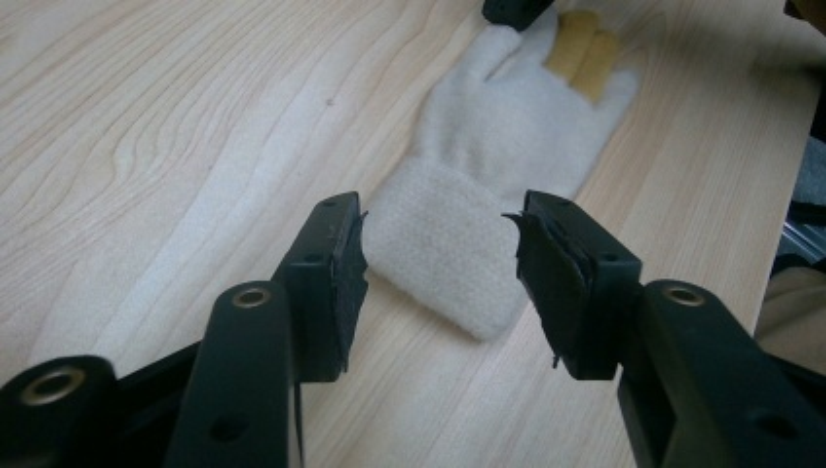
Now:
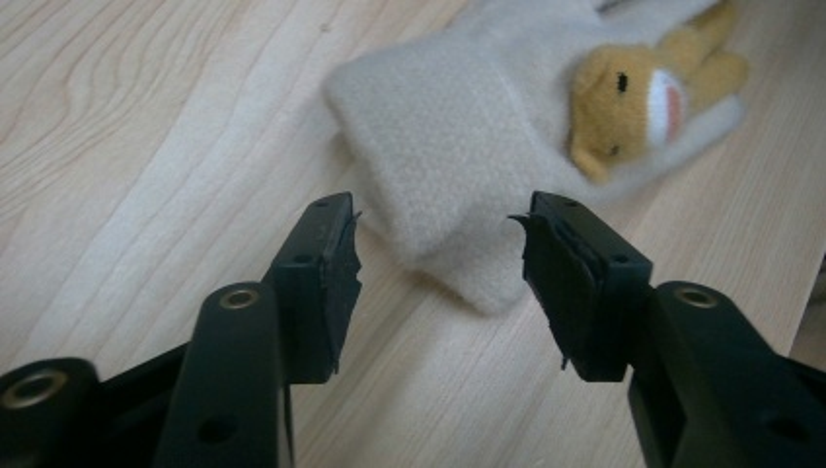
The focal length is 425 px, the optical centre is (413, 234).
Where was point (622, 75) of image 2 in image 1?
moved
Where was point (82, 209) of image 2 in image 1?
[125, 259]
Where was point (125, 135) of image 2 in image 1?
[162, 195]
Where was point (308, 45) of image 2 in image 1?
[316, 117]
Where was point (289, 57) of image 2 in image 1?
[300, 127]
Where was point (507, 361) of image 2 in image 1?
[494, 385]
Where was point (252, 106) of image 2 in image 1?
[269, 169]
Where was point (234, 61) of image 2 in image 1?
[254, 131]
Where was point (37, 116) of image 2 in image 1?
[89, 181]
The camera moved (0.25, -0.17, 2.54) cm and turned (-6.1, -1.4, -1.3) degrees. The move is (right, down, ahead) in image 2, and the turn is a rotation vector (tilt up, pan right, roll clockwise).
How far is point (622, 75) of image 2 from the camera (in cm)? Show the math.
Match in image 1: it moved, so can't triangulate
Depth by eye ≈ 12.9 cm
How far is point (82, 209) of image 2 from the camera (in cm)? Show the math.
Match in image 1: (125, 259)
Lens distortion: small
Corrected for the turn = (125, 259) rotated by (6.1, 1.4, 1.3) degrees = (140, 207)
Shift in x = 140 - 82 = 58 px
Pixels from centre = 140 - 413 = -273 px
Depth = (focal length × move right - pixels from centre × move ahead) / shift = (425 × 0.25 - (-273) × 2.54) / 58 = (106.25 - (-693.42)) / 58 = 799.67 / 58 = 13.8 cm
